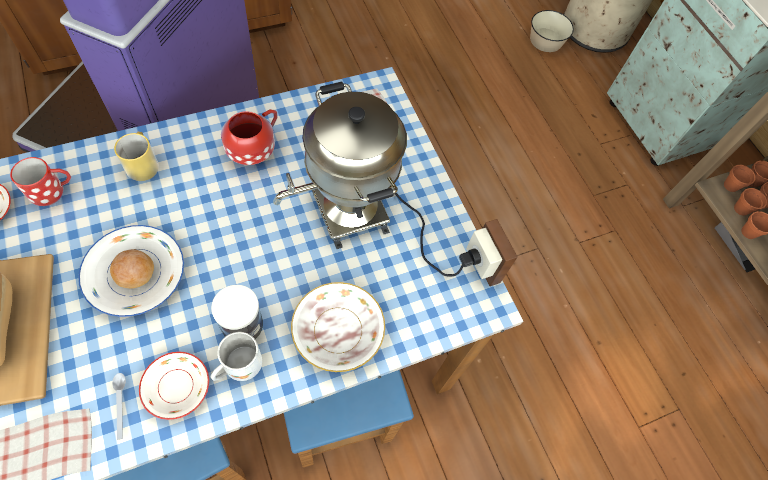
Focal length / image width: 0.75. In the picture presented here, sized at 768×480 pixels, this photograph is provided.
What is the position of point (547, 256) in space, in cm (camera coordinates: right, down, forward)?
(63.8, 6.4, 225.5)

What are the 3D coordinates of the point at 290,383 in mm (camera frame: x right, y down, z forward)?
(-195, 299, 1202)

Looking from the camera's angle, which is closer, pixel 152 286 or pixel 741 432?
pixel 152 286

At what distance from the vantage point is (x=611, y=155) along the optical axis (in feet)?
8.253

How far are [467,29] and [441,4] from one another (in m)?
0.201

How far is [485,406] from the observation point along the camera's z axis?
1.965 meters

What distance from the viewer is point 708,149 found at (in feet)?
8.460

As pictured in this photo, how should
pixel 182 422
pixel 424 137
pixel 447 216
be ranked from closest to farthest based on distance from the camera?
pixel 182 422 → pixel 447 216 → pixel 424 137

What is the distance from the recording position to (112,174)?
139.6cm

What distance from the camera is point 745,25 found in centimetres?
190.2

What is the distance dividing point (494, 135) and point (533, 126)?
191 mm

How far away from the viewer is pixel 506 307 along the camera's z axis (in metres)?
1.323

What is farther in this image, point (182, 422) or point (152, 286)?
point (152, 286)

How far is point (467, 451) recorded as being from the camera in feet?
6.206

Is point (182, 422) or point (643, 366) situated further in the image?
point (643, 366)

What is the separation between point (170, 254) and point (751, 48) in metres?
1.916

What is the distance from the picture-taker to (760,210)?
219.8cm

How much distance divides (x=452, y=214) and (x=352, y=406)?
55.4 centimetres

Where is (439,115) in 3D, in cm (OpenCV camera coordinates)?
(24.4, -54.7, 253.6)

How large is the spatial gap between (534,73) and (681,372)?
4.752 feet

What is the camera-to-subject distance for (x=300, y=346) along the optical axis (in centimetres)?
120.7

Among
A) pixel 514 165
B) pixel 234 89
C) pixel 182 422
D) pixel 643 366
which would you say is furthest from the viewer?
pixel 514 165

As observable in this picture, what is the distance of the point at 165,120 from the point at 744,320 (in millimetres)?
2152
